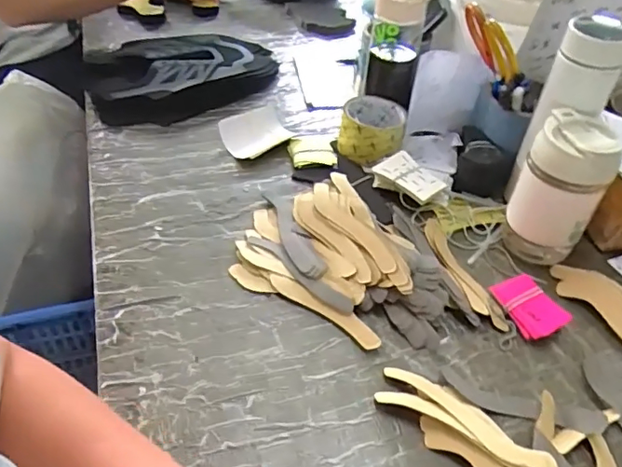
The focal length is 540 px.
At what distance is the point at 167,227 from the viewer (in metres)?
0.631

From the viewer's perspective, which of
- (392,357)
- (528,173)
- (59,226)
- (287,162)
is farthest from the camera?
(59,226)

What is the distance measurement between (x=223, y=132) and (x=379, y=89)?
232 millimetres

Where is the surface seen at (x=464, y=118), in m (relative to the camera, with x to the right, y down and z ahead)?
(0.214, -0.160, 0.756)

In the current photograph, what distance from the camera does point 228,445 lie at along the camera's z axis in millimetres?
440

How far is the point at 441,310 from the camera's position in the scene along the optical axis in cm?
53.6

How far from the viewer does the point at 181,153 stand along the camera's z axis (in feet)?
2.441

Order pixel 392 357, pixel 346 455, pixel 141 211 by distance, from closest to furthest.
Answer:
pixel 346 455
pixel 392 357
pixel 141 211

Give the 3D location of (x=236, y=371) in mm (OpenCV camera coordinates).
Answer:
(-68, 126, 492)

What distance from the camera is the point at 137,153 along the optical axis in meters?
0.744

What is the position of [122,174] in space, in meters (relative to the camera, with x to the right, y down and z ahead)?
(-0.248, -0.077, 0.702)

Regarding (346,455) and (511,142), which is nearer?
(346,455)

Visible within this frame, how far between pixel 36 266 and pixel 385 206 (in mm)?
573

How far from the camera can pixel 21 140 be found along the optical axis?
0.779 metres

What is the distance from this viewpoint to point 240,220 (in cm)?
64.3

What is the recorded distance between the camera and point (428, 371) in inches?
19.65

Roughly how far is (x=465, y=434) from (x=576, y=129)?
31.8 centimetres

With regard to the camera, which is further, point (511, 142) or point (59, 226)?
point (59, 226)

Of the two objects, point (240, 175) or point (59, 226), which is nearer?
point (240, 175)

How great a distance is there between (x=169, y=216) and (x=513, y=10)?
51.2cm

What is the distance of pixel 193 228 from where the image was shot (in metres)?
0.630

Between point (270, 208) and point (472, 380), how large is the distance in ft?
0.989

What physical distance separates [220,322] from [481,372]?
0.834ft
